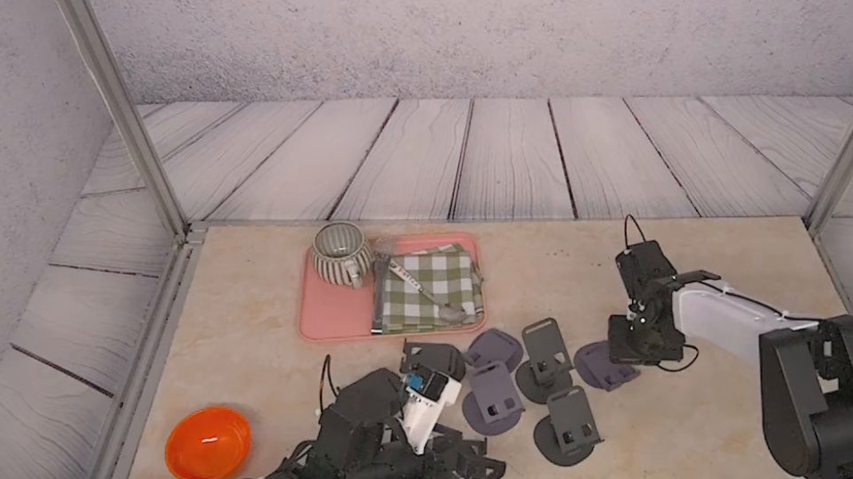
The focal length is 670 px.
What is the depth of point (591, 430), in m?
0.915
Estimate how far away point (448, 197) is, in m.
1.239
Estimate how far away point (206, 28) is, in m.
0.988
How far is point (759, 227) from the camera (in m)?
1.243
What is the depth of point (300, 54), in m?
1.023
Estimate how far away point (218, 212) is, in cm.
126.6
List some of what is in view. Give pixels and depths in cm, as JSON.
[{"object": "green checkered cloth", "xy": [449, 274], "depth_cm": 114.4}, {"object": "white handled spoon", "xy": [455, 313], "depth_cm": 107.8}]
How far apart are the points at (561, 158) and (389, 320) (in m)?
0.414
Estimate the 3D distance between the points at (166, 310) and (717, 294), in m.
0.883
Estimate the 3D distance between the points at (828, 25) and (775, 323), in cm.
60.2
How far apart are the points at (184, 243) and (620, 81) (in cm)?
82.7
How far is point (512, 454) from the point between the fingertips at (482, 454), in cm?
14.1
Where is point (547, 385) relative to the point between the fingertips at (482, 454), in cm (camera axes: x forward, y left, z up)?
19.9, -10.5, 5.0
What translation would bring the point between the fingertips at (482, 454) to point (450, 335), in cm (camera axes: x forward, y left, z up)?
25.5, 4.3, 12.2
